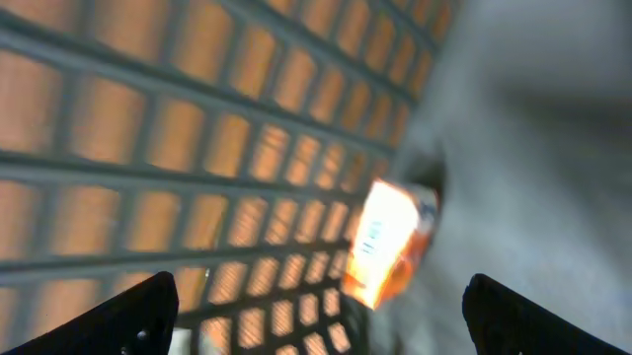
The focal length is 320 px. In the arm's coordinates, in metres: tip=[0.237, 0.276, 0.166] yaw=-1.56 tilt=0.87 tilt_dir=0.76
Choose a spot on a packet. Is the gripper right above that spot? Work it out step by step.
Packet: at (389, 246)
Where the gripper would land: (452, 256)
Error right in the image ≈ -0.021 m
Error up in the image ≈ 0.008 m
Image right, in the arm's axes = (cos(yaw), sin(yaw)) = (cos(-1.56), sin(-1.56)) = (0.011, -1.000)
Image up, in the arm's axes = (-sin(yaw), cos(yaw)) = (1.000, 0.011)
Move = error right * image right + error up * image up = -0.021 * (0.011, -1.000) + 0.008 * (1.000, 0.011) = (0.008, 0.021) m
Target = tip + move = (0.237, 0.276) + (0.008, 0.021) = (0.245, 0.297) m
Length of the move = sqrt(0.008^2 + 0.021^2) = 0.022 m
Lined up (within 0.02 m)? 0.022 >= 0.02, so no
